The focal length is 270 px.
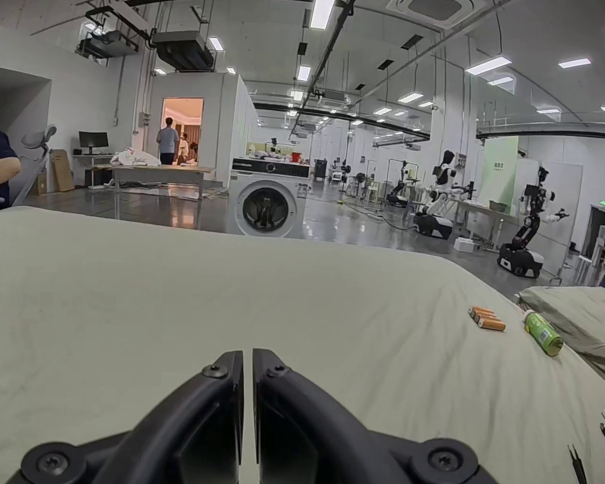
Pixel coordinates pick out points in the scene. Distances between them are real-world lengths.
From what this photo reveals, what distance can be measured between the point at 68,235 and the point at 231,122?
642.0cm

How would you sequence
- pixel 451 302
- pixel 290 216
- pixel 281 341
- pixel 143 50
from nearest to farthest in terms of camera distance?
pixel 281 341, pixel 451 302, pixel 290 216, pixel 143 50

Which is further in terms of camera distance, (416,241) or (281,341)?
(416,241)

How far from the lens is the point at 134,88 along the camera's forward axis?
4.95 meters

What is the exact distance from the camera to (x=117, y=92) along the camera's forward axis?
4.88 m

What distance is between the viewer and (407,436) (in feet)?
0.83

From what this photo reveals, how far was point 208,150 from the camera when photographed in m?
6.35

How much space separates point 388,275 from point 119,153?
2.13 m

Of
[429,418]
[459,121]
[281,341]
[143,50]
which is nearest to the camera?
[429,418]

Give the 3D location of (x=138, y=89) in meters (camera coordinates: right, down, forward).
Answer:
(-3.843, -3.759, 5.010)

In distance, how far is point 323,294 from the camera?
1.929 ft

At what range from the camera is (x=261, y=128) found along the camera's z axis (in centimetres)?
741.0

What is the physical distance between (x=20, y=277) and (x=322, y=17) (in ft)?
16.40

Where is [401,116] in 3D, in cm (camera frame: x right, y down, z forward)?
(324.2, -383.1, 762.6)

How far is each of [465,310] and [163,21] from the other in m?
7.99

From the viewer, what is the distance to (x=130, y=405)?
0.22 metres

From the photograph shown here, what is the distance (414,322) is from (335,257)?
377 mm

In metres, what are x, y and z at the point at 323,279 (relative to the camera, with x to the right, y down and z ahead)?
(0.053, 0.093, 0.670)

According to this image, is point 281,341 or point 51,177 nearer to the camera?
point 281,341

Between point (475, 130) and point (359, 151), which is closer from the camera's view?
point (475, 130)

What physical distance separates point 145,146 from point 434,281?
24.050ft

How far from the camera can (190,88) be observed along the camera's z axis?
5812 mm

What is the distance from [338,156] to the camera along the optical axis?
7.64 m
